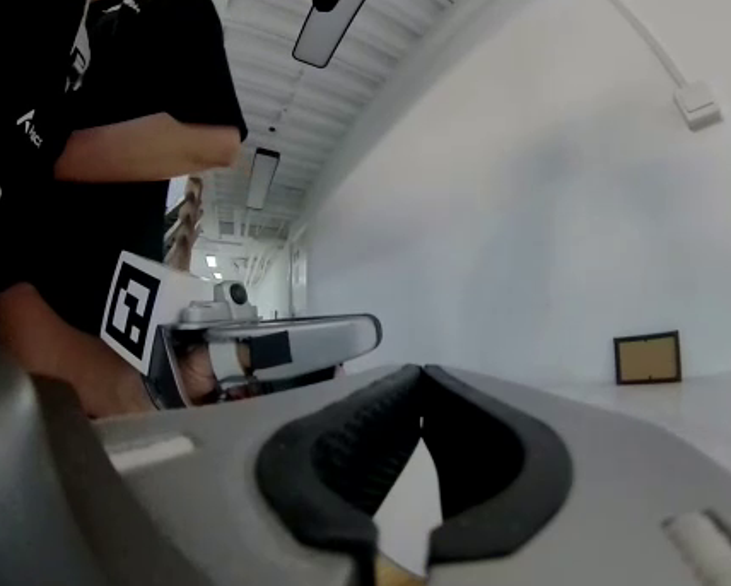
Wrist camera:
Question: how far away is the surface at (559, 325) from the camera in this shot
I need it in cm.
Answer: 60.5

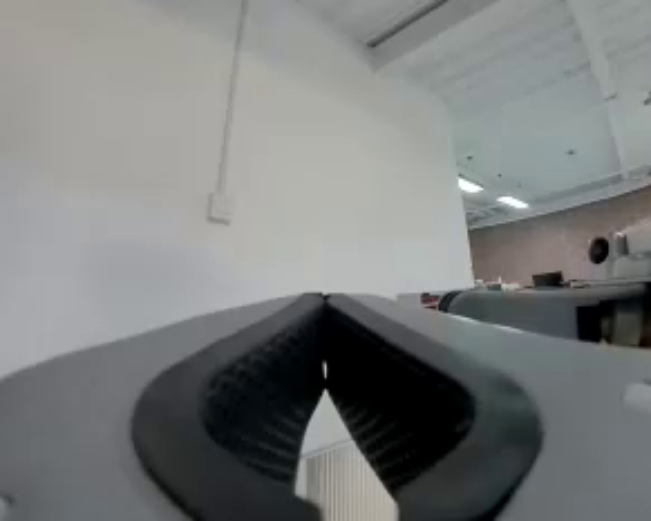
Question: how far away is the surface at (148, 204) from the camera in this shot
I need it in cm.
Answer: 105.1

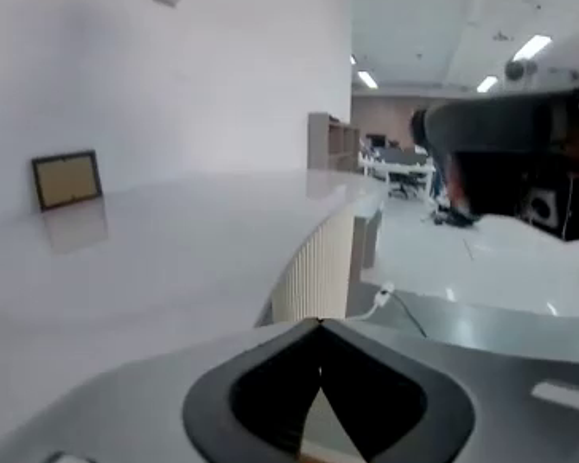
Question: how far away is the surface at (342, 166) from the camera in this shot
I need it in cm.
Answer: 183.8

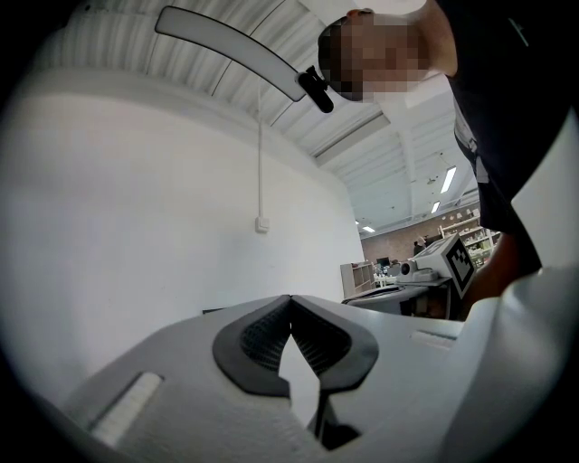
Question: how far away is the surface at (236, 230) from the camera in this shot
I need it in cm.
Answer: 80.2

